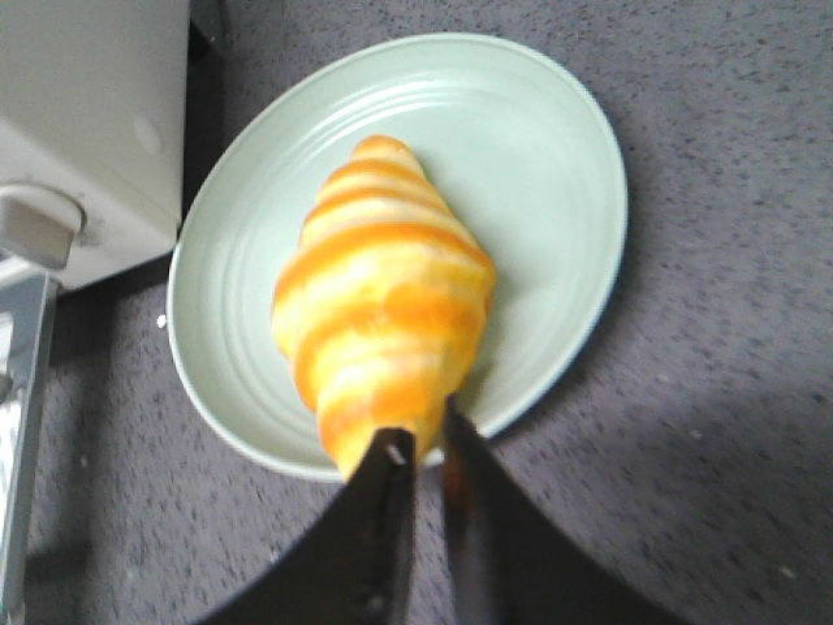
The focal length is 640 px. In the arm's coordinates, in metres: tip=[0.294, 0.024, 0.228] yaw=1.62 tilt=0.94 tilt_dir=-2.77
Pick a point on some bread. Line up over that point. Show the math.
Bread: pixel (380, 305)
Spot straight below the gripper: (429, 473)
Offset right in the image ≈ -0.035 m
Offset up in the image ≈ 0.067 m
Image right, in the arm's axes = (cos(yaw), sin(yaw)) = (cos(1.62), sin(1.62)) = (-0.049, 0.999)
Image up, in the arm's axes = (-sin(yaw), cos(yaw)) = (-0.999, -0.049)
Move = offset right × image right + offset up × image up = -0.035 × (-0.049, 0.999) + 0.067 × (-0.999, -0.049) = (-0.065, -0.038) m
Target = tip + move = (0.294, 0.024) + (-0.065, -0.038) = (0.229, -0.014) m
Distance to move = √((-0.065)² + (-0.038)²) = 0.075 m
Lined up before the move (within 0.02 m)? 0.075 ≥ 0.02, so no
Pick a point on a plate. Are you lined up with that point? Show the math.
Plate: pixel (508, 133)
Spot straight below the gripper: (429, 473)
Offset right in the image ≈ 0.000 m
Offset up in the image ≈ 0.166 m
Image right, in the arm's axes = (cos(yaw), sin(yaw)) = (cos(1.62), sin(1.62)) = (-0.049, 0.999)
Image up, in the arm's axes = (-sin(yaw), cos(yaw)) = (-0.999, -0.049)
Move = offset right × image right + offset up × image up = 0.000 × (-0.049, 0.999) + 0.166 × (-0.999, -0.049) = (-0.166, -0.008) m
Target = tip + move = (0.294, 0.024) + (-0.166, -0.008) = (0.128, 0.016) m
Distance to move = √((-0.166)² + (-0.008)²) = 0.166 m
Lined up (within 0.02 m)? 0.166 ≥ 0.02, so no
